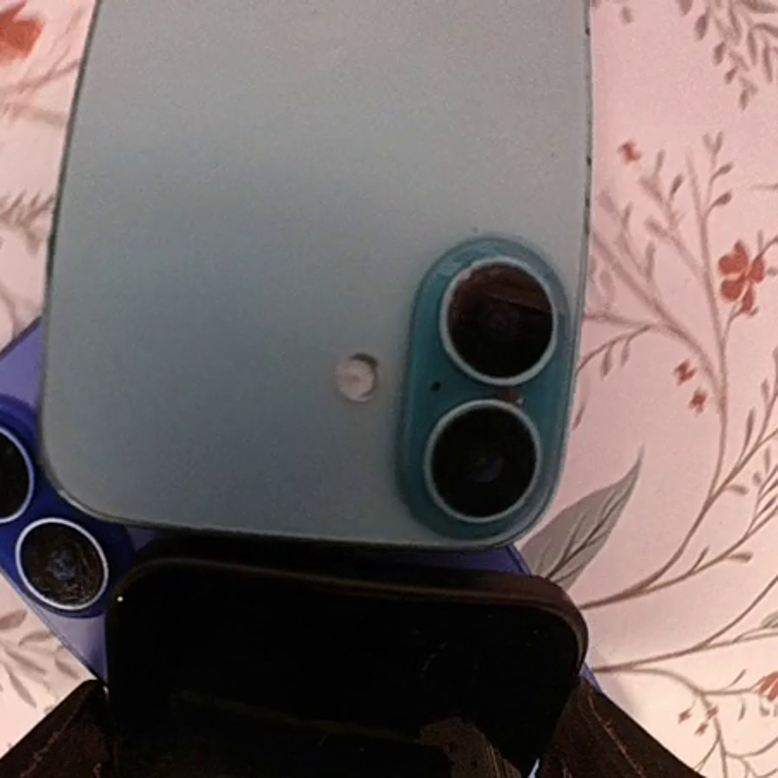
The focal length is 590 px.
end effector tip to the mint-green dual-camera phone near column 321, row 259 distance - 3 inches.
